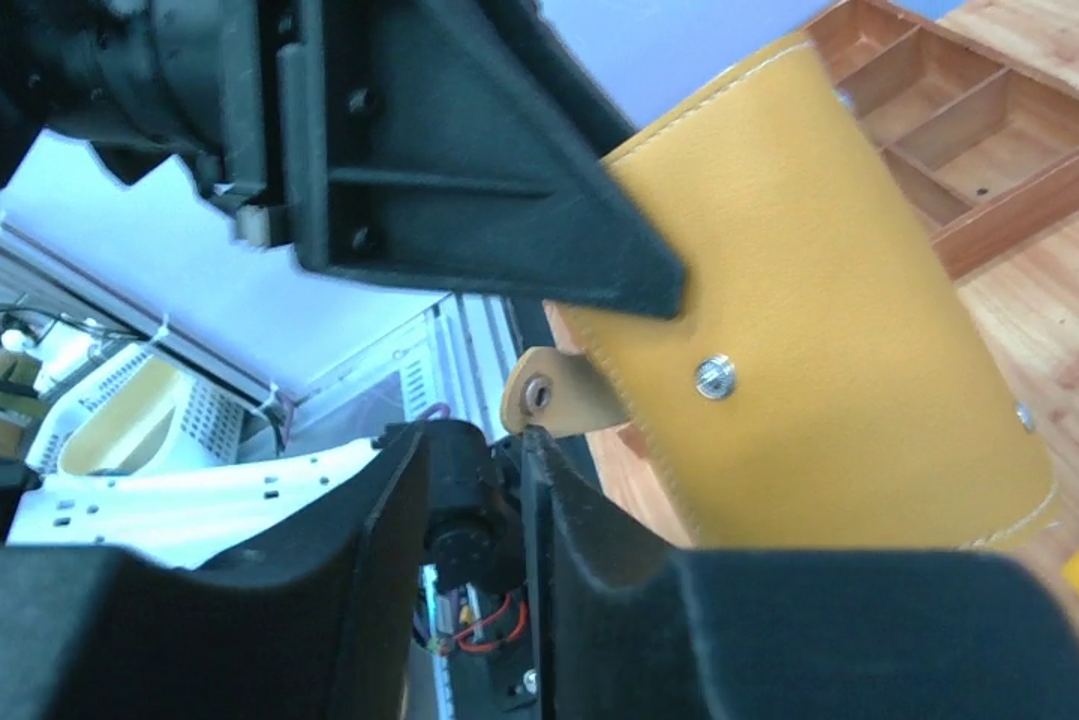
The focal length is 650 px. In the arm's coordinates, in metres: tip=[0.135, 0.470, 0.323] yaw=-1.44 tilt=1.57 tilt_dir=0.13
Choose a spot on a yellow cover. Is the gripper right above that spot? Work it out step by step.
Yellow cover: at (866, 449)
Spot straight below the gripper: (773, 703)
Gap right in the picture ≈ 0.077 m
Gap up in the picture ≈ -0.015 m, ignoring height (the point only appears above the landing spot because of the viewpoint)
Picture right, in the arm's axes = (cos(yaw), sin(yaw)) = (cos(-1.44), sin(-1.44)) = (0.130, -0.991)
Picture up, in the arm's axes = (-sin(yaw), cos(yaw)) = (0.991, 0.130)
Move = gap right × picture right + gap up × picture up = 0.077 × (0.130, -0.991) + (-0.015) × (0.991, 0.130) = (-0.005, -0.078) m
New position = tip + move = (0.135, 0.470) + (-0.005, -0.078) = (0.130, 0.392) m
Length of the move = √((-0.005)² + (-0.078)²) = 0.078 m
Lined up (within 0.02 m)? 0.078 ≥ 0.02, so no
